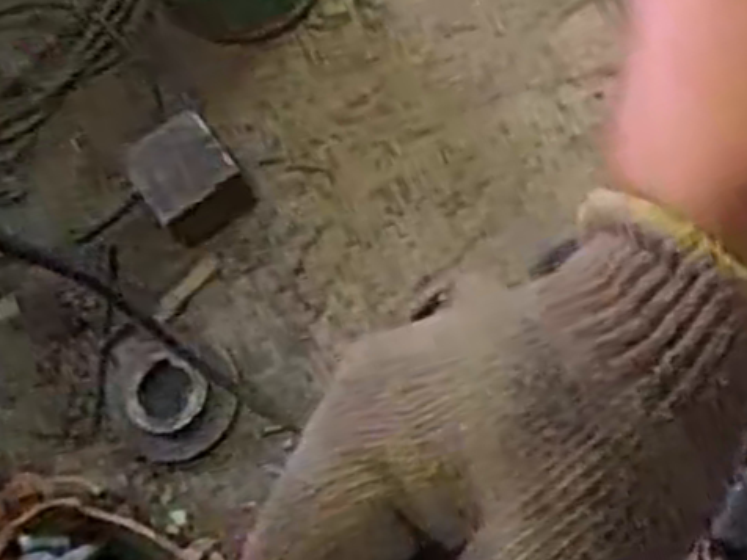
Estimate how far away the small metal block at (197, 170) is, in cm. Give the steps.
Edge pixels: (153, 129), (222, 228)
Real size: about 13.3 cm
Size in pixels = sqrt((222 - 153)^2 + (228 - 129)^2) = 121 px
Focal length: about 1130 px
Depth = focal length * real size / size in pixels = 1130 * 13.3 / 121 = 124.2 cm
